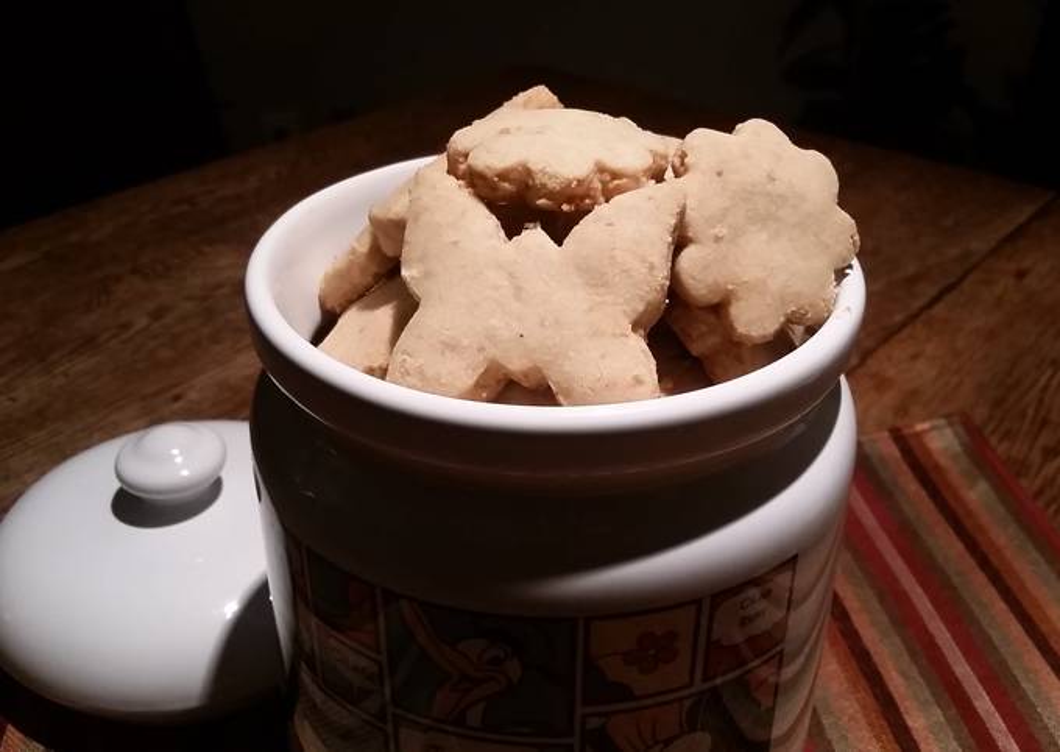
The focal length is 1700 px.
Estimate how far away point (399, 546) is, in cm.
37.4
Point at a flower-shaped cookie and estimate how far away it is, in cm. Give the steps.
Location: (759, 230)
Edge pixels: (736, 127), (784, 323)
Span in the image = √((784 − 736)² + (323 − 127)²) = 202 px
True span ≈ 4.7 cm
Depth = focal length × true span / span in the image = 1700 × 4.7 / 202 = 39.6 cm
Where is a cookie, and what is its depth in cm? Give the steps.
Location: (533, 298)
Edge pixels: (421, 301), (664, 289)
Span in the image = √((664 − 421)² + (301 − 289)²) = 243 px
True span ≈ 5.4 cm
Depth = focal length × true span / span in the image = 1700 × 5.4 / 243 = 37.8 cm
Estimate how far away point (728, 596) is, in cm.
38.3
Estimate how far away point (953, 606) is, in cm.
55.5
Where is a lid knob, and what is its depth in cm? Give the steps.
Location: (170, 462)
Edge pixels: (114, 471), (225, 453)
Span in the image = √((225 − 114)² + (471 − 453)²) = 112 px
True span ≈ 3.3 cm
Depth = focal length × true span / span in the image = 1700 × 3.3 / 112 = 50.1 cm
